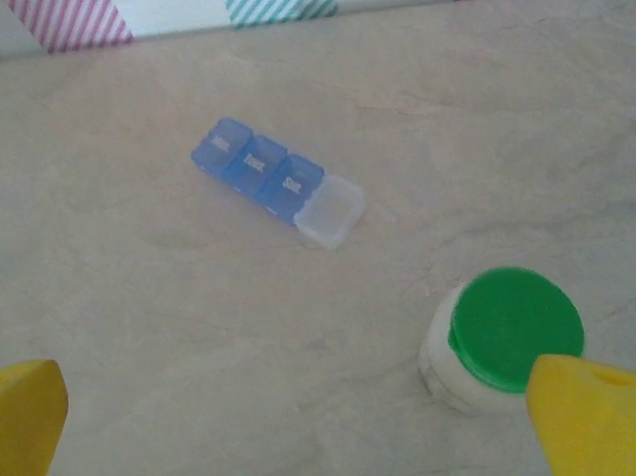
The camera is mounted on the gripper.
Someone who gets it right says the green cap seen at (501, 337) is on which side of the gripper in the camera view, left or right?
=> right
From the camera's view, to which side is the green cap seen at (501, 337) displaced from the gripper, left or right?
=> right
